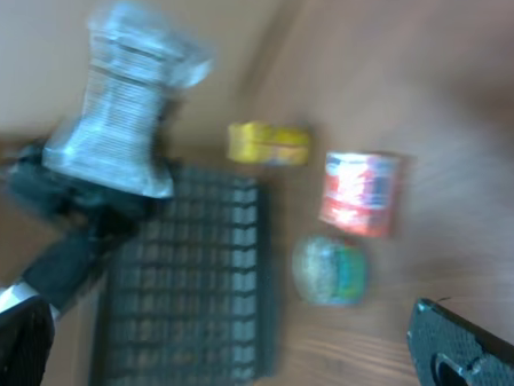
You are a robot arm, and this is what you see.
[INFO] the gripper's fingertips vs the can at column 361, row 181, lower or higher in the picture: Lower.
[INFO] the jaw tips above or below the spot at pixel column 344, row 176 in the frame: Below.
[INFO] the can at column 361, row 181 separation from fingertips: 258mm.
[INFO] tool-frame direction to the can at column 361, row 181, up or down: Down.
